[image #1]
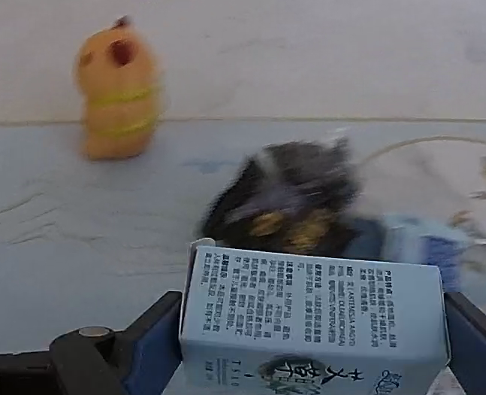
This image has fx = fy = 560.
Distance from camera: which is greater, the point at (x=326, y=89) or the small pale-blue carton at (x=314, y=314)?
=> It's the point at (x=326, y=89).
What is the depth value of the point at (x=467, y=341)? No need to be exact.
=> Its depth is about 11 cm.
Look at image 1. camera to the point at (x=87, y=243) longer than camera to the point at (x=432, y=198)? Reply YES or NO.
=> NO
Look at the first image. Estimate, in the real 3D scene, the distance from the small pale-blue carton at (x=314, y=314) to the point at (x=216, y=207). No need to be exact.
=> Somewhere around 15 cm.
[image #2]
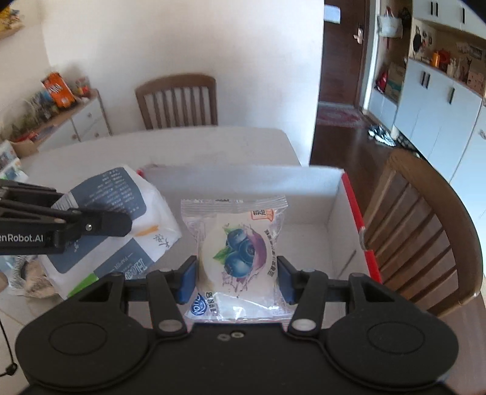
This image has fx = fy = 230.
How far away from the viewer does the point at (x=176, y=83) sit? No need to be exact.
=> Looks like 102 cm.
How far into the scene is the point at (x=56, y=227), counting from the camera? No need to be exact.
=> Its depth is about 9 cm.
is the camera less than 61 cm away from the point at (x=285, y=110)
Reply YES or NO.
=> NO
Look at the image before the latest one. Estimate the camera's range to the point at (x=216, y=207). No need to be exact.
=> That's 27 cm.
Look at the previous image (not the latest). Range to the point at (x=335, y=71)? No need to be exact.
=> About 42 cm.
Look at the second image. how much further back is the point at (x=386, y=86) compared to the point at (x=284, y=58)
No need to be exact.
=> I'd say 89 cm.
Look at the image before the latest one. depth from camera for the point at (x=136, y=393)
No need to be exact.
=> Approximately 10 cm.
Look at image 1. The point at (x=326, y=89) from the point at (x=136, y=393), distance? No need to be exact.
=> Estimated: 33 cm.
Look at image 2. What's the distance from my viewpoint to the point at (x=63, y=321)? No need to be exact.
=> 4 cm or so.
